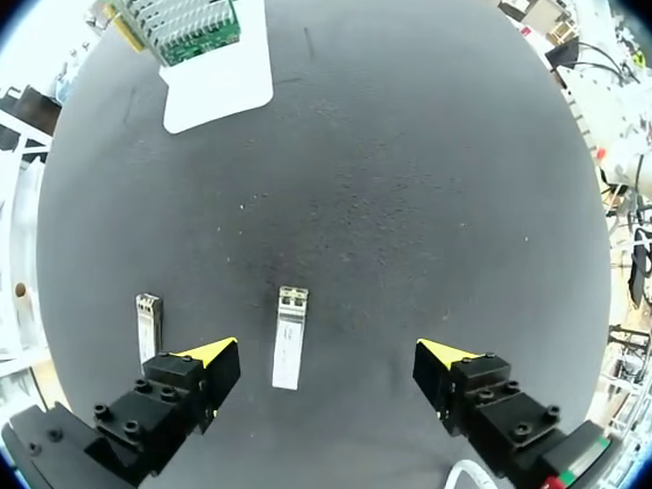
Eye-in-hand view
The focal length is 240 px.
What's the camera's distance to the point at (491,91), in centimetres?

14.4 centimetres

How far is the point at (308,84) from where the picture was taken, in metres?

0.139 metres

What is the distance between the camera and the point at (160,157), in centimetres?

13.4 centimetres

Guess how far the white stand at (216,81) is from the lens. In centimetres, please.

13.5 centimetres

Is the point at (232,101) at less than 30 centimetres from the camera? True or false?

true

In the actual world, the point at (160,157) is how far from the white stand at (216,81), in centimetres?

6.9 centimetres

